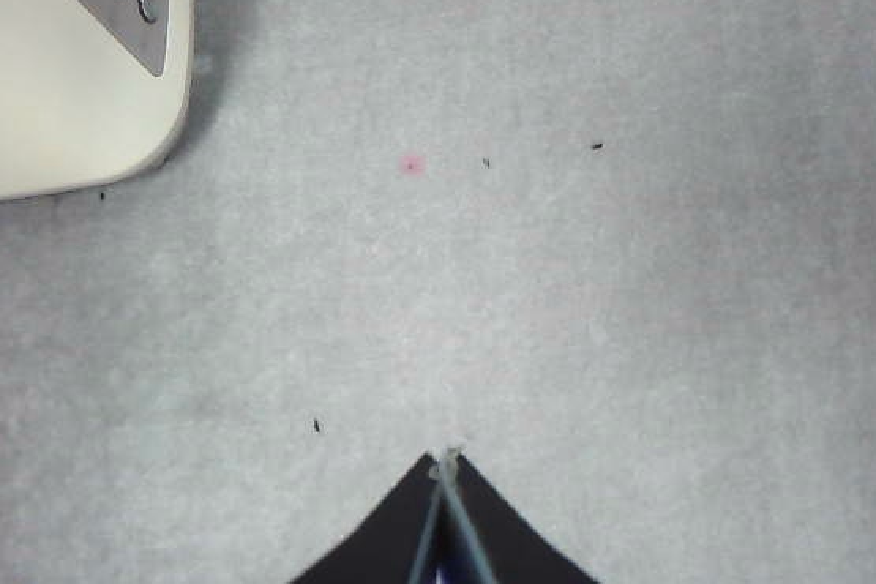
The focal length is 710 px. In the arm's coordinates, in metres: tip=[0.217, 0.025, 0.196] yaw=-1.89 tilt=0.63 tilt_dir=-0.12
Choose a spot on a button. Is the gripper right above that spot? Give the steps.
Button: pixel (146, 2)
Going straight down, the gripper lands at: (511, 492)
Error right in the picture ≈ -0.149 m
Error up in the picture ≈ 0.202 m
Picture right, in the arm's axes = (cos(yaw), sin(yaw)) = (cos(-1.89), sin(-1.89)) = (-0.314, -0.949)
Picture up, in the arm's axes = (-sin(yaw), cos(yaw)) = (0.949, -0.314)
Move = error right × picture right + error up × picture up = -0.149 × (-0.314, -0.949) + 0.202 × (0.949, -0.314) = (0.238, 0.078) m
Target = tip + move = (0.217, 0.025) + (0.238, 0.078) = (0.455, 0.103) m
Distance to move = √(0.238² + 0.078²) = 0.250 m
Lined up (within 0.02 m)? 0.250 ≥ 0.02, so no
